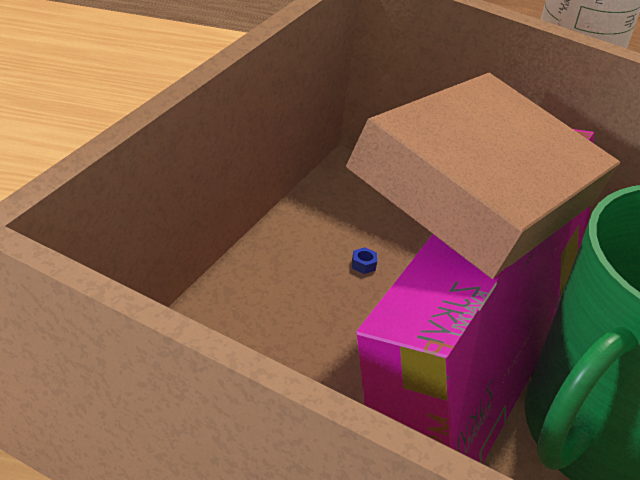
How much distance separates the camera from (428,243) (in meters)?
0.413

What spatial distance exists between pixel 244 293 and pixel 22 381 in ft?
0.490

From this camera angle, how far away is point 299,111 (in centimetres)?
53.4

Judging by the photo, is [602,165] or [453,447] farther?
[602,165]

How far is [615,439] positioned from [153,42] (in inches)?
17.22

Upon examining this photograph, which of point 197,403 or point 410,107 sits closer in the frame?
point 197,403

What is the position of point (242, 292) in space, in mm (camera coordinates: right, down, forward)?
(-40, 27, 498)

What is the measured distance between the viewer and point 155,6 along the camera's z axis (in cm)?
264.2

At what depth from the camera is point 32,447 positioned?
396 millimetres

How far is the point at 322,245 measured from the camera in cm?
53.3

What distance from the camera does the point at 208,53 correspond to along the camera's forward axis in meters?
0.686

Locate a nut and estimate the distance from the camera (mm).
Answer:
(365,264), 514 mm

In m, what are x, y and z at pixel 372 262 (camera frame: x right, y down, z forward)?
(0.028, 0.012, 0.516)

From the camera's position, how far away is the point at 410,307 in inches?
14.85

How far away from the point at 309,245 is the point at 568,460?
0.631 feet

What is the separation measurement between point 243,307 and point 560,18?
0.246 metres

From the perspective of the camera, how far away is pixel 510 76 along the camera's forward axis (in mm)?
526

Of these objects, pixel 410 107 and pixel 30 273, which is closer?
pixel 30 273
